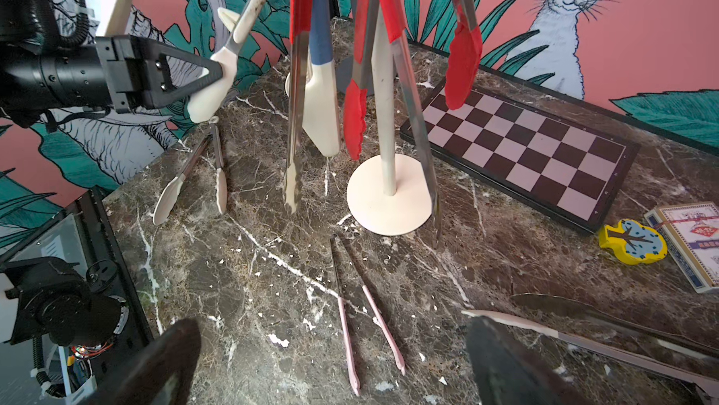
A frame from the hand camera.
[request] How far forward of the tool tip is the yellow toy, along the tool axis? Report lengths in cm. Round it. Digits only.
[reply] 19
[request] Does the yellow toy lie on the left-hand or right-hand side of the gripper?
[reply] right
